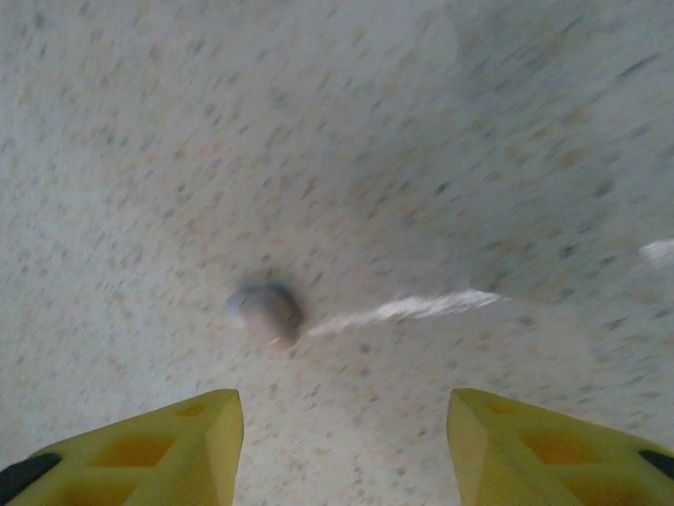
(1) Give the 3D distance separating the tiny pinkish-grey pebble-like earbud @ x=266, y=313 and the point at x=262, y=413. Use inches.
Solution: ~2.3 inches.
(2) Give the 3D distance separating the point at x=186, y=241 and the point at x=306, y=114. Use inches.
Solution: ~2.5 inches.
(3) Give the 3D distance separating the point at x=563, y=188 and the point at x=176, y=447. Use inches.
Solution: ~3.8 inches.
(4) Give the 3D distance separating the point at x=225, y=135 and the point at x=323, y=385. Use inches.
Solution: ~3.6 inches.
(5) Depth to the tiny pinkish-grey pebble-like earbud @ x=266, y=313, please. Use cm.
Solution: ~13.3 centimetres.
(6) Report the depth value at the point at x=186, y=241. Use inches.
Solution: ~5.6 inches.
